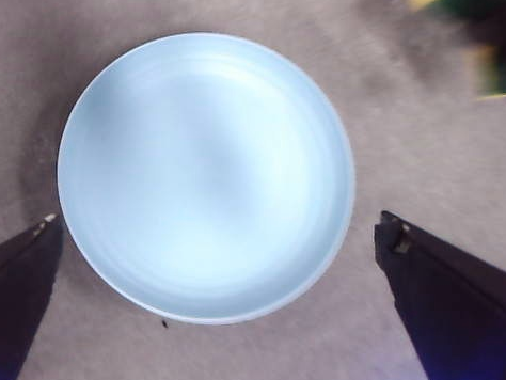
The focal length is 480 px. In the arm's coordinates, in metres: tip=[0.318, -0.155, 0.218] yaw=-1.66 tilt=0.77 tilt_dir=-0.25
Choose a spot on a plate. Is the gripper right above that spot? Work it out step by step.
Plate: pixel (206, 173)
Spot straight below the gripper: (175, 292)
Error right in the picture ≈ 0.020 m
Error up in the picture ≈ 0.081 m
Picture right, in the arm's axes = (cos(yaw), sin(yaw)) = (cos(-1.66), sin(-1.66)) = (-0.089, -0.996)
Picture up, in the arm's axes = (-sin(yaw), cos(yaw)) = (0.996, -0.089)
Move = error right × picture right + error up × picture up = 0.020 × (-0.089, -0.996) + 0.081 × (0.996, -0.089) = (0.079, -0.027) m
Target = tip + move = (0.318, -0.155) + (0.079, -0.027) = (0.397, -0.182) m
Distance to move = √(0.079² + (-0.027)²) = 0.083 m
Lined up (within 0.02 m)? 0.083 ≥ 0.02, so no
